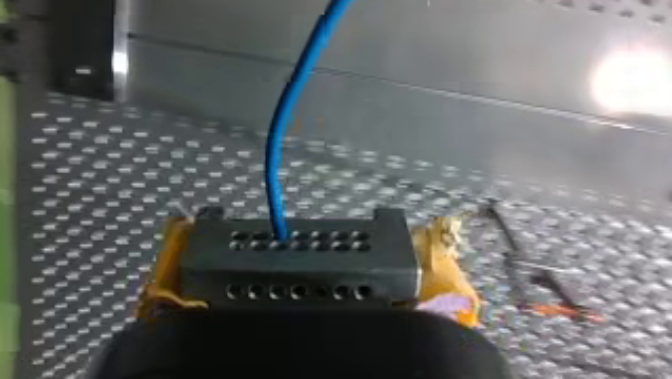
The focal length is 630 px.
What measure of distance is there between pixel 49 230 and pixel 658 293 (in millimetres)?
472

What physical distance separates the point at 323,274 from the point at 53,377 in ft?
1.669

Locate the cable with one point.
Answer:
[281, 127]

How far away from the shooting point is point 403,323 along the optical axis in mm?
85

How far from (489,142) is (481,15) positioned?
87 millimetres

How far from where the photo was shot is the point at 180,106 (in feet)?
1.519

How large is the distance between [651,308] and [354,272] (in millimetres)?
445

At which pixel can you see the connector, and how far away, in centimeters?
(295,249), 12.2 centimeters

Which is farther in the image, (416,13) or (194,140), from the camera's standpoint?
(194,140)

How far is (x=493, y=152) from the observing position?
46.2 cm

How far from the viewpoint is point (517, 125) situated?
1.496ft

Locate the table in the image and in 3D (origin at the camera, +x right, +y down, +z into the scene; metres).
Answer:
(525,83), at (0.130, -0.073, 0.448)

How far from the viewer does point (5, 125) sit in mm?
473

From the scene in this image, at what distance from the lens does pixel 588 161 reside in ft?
1.511

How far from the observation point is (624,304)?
488mm

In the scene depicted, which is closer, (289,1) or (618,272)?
(289,1)

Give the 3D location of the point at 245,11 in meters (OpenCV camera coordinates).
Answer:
(-0.063, -0.124, 0.442)

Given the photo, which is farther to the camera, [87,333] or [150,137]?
[87,333]

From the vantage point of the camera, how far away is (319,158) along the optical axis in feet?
1.541

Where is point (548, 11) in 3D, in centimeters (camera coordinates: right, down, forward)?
(14.1, -11.8, 43.3)
